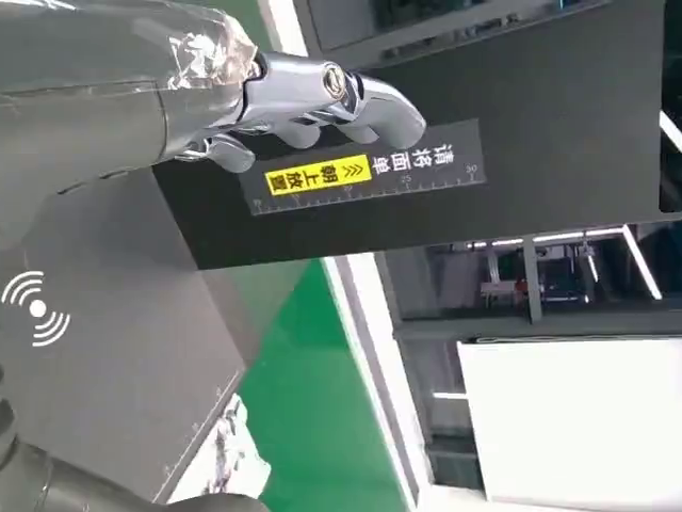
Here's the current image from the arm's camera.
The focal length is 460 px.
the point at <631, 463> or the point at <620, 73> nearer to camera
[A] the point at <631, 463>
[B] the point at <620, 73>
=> B
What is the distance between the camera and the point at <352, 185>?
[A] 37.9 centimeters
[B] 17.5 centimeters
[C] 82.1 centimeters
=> A
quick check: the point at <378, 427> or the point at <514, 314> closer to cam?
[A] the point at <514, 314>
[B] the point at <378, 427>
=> B
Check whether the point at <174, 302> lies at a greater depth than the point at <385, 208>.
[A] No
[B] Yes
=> B
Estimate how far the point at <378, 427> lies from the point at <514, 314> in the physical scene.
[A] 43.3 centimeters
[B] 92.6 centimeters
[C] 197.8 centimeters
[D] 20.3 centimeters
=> C
